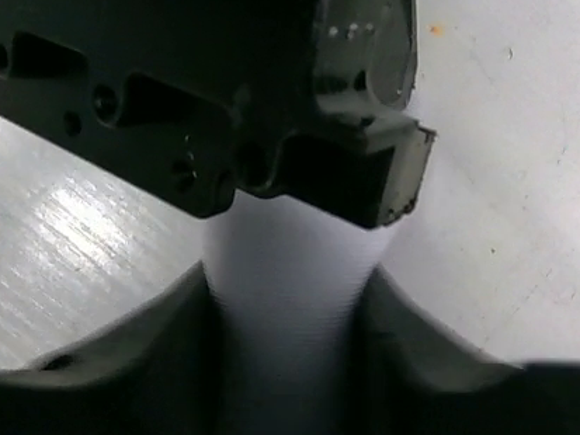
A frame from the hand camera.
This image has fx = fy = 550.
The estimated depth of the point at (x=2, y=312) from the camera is 153mm.
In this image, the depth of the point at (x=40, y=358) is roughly 154mm.
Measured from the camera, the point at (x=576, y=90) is 153mm away.
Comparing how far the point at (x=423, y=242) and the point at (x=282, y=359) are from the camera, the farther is the point at (x=423, y=242).
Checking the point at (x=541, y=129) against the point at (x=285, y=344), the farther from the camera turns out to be the point at (x=541, y=129).
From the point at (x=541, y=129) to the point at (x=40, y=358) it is 153mm.
